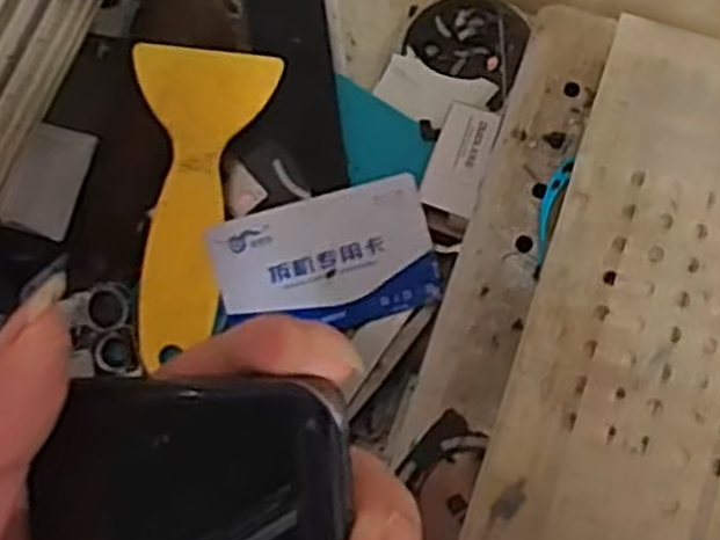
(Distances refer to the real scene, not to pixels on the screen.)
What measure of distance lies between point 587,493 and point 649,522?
18 millimetres

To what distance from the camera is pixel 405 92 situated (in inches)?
15.49

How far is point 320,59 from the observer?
0.40 metres

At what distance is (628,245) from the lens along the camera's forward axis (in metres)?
0.25

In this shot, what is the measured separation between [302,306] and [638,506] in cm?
17.5

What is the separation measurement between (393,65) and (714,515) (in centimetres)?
24.0

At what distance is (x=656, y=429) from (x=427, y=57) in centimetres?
21.9

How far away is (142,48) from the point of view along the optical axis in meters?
0.38

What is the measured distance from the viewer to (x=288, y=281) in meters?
0.38

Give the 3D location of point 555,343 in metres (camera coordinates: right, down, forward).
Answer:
(0.054, 0.020, 0.246)

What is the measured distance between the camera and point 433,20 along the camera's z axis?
0.41 m

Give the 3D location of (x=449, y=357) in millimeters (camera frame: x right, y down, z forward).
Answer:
(31, 29, 304)

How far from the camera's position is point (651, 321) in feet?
0.80

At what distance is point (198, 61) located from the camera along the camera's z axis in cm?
37.5

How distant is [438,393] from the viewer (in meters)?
0.30

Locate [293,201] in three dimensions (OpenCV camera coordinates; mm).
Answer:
(-25, -29, 379)
